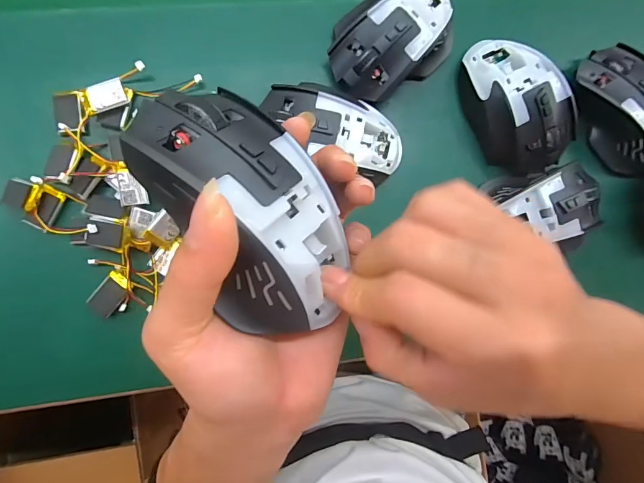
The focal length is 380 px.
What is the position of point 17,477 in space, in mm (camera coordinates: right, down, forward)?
(-872, 675, 1076)

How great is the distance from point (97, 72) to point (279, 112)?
6.45 inches

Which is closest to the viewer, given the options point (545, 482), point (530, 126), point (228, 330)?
point (228, 330)

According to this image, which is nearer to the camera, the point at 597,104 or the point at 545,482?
the point at 597,104

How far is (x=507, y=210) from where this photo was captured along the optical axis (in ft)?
0.98

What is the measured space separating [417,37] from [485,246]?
0.717ft

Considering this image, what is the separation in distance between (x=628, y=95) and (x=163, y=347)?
0.38 metres

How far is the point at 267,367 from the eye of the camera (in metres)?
0.15

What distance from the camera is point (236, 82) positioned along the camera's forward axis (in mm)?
315

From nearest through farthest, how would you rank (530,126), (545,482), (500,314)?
(500,314) < (530,126) < (545,482)

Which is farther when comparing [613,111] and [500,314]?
[613,111]

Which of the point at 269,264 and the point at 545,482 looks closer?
the point at 269,264

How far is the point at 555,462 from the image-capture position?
961 millimetres

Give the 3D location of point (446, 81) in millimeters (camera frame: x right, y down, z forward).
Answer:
(106, -137, 327)

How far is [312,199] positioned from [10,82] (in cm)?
30.5

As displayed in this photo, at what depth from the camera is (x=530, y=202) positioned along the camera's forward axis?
0.30 metres

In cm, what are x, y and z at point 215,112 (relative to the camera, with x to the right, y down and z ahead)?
(-4.1, -5.0, 14.6)

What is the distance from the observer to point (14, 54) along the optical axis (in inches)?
11.84

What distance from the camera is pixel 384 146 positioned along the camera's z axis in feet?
1.01

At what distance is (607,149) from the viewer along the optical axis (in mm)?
338

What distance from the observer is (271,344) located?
0.544 ft

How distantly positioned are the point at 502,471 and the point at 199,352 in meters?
1.17

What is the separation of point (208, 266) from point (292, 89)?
8.38 inches
